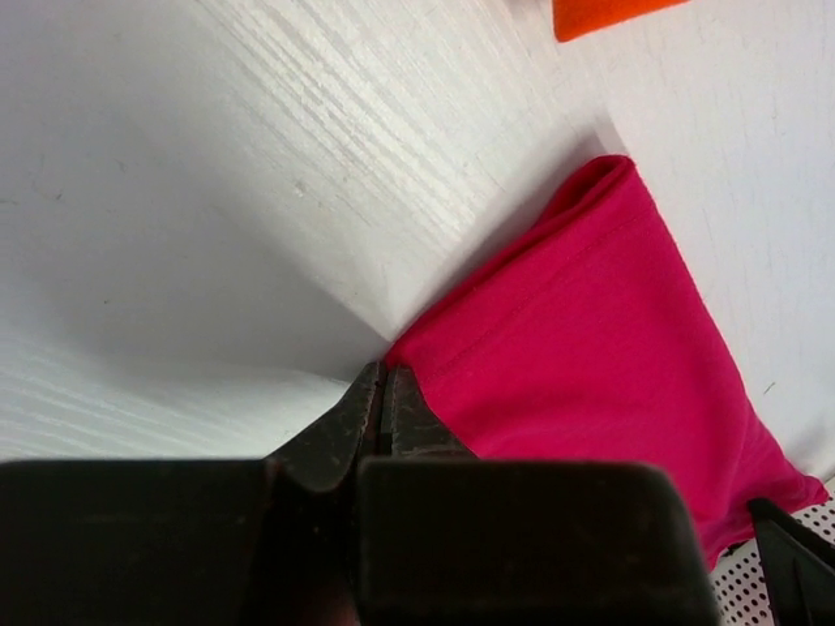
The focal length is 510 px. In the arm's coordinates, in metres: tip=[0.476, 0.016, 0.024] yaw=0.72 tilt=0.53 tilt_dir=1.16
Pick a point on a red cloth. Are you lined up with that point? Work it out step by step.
Red cloth: at (578, 348)
Where the gripper would land: (384, 369)
Error right in the picture ≈ 0.070 m
Error up in the picture ≈ -0.015 m (as if seen from straight overhead; perspective puts the point's pixel above the landing spot)
Picture right, in the arm's axes = (cos(yaw), sin(yaw)) = (cos(0.72), sin(0.72)) = (0.752, 0.659)
Picture up, in the arm's axes = (-sin(yaw), cos(yaw)) = (-0.659, 0.752)
Move = error right · picture right + error up · picture up = 0.070 · (0.752, 0.659) + (-0.015) · (-0.659, 0.752) = (0.063, 0.035) m
Goal = tip + move = (0.476, 0.016) + (0.063, 0.035) = (0.539, 0.051) m
Length of the move = √(0.063² + 0.035²) = 0.072 m
Lined up (within 0.02 m)? 0.072 ≥ 0.02, so no
